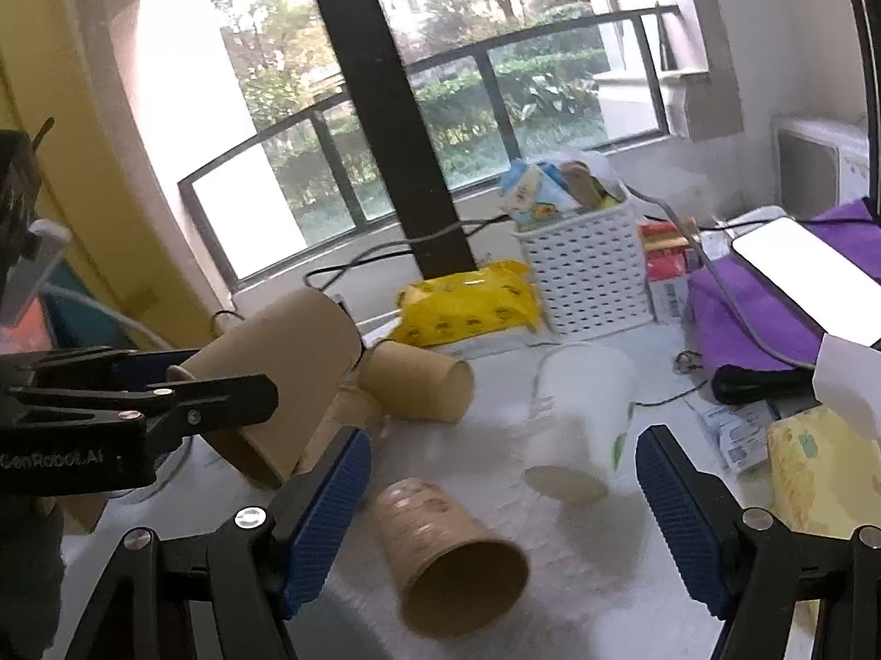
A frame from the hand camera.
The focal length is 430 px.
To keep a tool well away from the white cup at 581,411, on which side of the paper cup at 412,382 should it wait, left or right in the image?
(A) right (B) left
(B)
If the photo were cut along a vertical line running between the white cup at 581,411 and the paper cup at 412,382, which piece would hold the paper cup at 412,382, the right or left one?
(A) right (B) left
(B)
